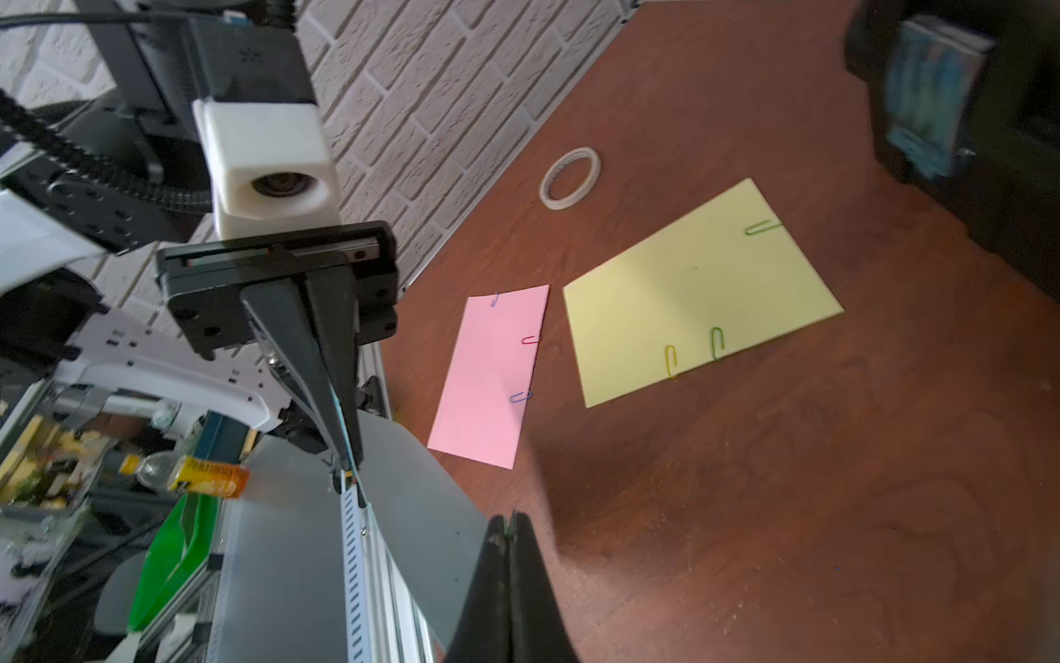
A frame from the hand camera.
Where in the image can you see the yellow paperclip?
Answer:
(x=672, y=363)
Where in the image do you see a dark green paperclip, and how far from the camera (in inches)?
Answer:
(x=716, y=343), 12.4in
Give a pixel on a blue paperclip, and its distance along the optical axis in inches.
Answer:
(x=520, y=396), 16.8in
